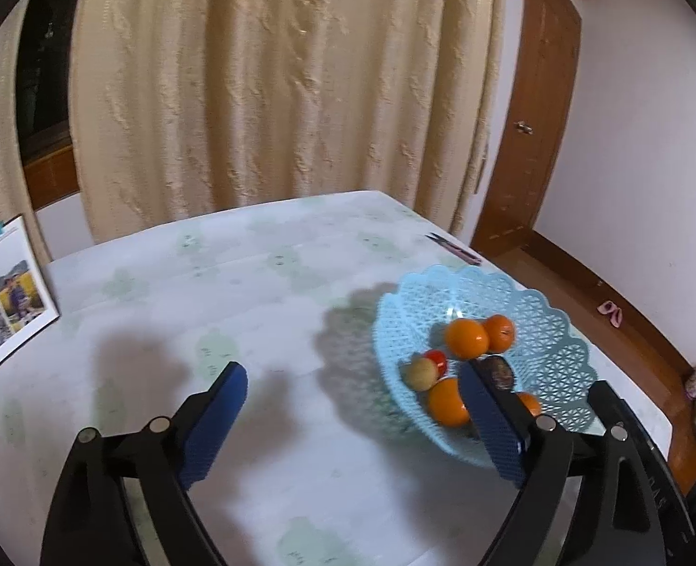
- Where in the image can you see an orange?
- (x=445, y=403)
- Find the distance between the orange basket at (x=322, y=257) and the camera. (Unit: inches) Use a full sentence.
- I can't spot any orange basket.
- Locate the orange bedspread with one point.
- I don't see any orange bedspread in this image.
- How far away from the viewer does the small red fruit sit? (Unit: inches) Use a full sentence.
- From the lens, the small red fruit is about 9.0 inches away.
